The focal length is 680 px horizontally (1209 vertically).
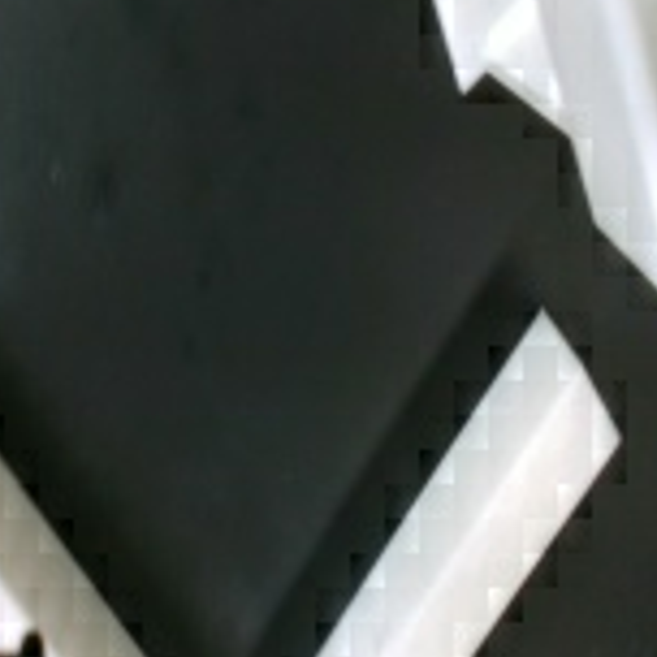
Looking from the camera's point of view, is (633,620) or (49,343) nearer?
(49,343)

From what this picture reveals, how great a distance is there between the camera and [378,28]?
21.5 centimetres

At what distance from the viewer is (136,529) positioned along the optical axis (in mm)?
238

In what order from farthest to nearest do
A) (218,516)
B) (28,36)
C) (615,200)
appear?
(218,516)
(28,36)
(615,200)

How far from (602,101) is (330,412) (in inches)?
5.47

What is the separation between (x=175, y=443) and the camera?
23.4 centimetres

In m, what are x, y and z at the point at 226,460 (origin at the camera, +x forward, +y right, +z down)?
(0.237, -0.036, 0.026)

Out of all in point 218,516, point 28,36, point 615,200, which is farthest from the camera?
point 218,516

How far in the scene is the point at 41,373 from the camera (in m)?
0.225

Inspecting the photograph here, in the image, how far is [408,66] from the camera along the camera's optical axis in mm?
219

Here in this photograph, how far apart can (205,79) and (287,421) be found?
71mm

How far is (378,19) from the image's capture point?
0.215 meters

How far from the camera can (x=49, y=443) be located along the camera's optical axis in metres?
0.230

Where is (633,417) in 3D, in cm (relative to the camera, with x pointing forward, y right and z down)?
(24.9, 10.7, 1.8)

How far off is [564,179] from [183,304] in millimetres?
128

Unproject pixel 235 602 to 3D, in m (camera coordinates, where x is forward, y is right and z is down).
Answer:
(0.247, -0.034, 0.057)

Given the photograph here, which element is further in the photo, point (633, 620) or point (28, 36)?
point (633, 620)

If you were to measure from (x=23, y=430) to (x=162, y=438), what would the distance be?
0.047 m

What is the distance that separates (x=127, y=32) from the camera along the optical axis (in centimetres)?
20.8

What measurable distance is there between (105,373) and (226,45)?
0.074m

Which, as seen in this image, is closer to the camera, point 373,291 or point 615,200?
point 615,200

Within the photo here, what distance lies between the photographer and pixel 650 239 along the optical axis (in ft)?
0.361
